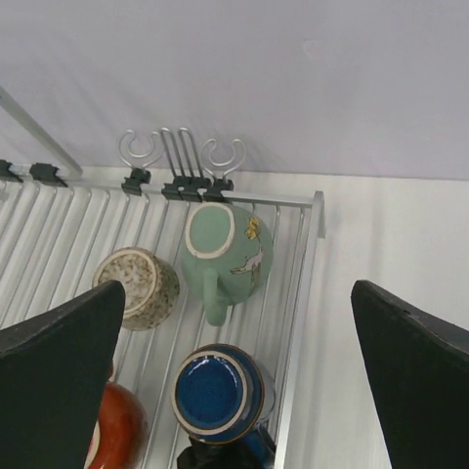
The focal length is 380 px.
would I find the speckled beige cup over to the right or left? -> Left
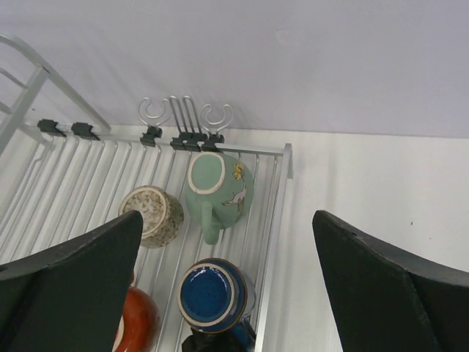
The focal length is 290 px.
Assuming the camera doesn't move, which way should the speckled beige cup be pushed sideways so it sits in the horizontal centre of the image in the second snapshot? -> Right
